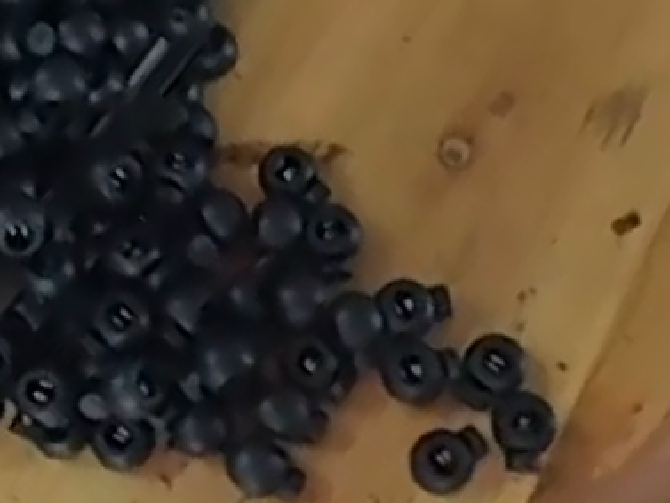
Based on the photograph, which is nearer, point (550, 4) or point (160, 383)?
point (160, 383)

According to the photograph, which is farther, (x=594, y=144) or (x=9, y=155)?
(x=594, y=144)

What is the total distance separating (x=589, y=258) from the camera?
33.4 centimetres

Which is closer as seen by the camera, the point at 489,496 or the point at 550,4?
the point at 489,496

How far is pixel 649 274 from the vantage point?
33.3cm

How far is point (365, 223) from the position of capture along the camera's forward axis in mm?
340

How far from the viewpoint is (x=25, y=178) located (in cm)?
31.0

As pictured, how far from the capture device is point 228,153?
344 millimetres

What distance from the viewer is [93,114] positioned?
12.63 inches

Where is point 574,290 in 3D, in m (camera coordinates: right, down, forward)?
(0.063, 0.010, 0.332)

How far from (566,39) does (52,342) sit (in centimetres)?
16.5

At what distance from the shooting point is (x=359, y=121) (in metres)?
0.347

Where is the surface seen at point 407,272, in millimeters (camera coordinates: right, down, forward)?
(19, 6, 335)

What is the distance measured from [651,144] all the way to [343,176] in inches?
3.30

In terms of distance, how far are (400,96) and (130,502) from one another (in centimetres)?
13.3

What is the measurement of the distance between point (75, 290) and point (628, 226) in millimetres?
147

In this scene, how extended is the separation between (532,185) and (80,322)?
0.418ft

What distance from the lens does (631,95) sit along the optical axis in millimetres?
350

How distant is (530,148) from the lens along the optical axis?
1.136 ft

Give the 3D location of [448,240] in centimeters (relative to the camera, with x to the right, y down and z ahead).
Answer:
(3.0, -0.3, 33.7)

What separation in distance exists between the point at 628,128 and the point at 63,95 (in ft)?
0.504
